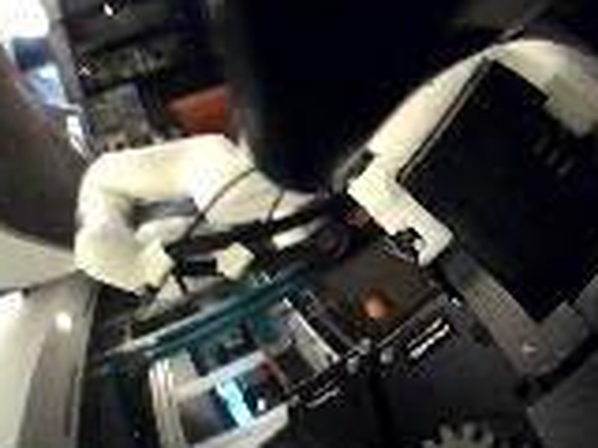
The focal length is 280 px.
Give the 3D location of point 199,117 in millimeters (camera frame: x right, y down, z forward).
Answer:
(-1011, -1060, 2650)

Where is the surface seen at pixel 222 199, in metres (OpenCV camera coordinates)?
(-0.099, -0.030, 0.364)

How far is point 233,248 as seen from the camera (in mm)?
298

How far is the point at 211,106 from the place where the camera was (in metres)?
2.702

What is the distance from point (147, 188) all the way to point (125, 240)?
0.082 metres

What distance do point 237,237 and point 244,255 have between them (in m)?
0.051

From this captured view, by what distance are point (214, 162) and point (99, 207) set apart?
0.589ft

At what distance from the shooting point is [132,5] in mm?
2421

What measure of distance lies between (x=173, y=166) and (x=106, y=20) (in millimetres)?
3708

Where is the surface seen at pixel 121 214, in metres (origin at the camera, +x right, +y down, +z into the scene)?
(-0.249, -0.004, 0.362)

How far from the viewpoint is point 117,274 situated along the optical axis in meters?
0.327

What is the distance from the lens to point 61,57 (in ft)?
6.974

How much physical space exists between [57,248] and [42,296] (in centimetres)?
261.9

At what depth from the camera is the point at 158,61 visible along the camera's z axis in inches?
117.57

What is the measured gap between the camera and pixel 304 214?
38.6 cm

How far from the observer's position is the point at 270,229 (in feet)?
1.177

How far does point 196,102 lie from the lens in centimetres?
259.2
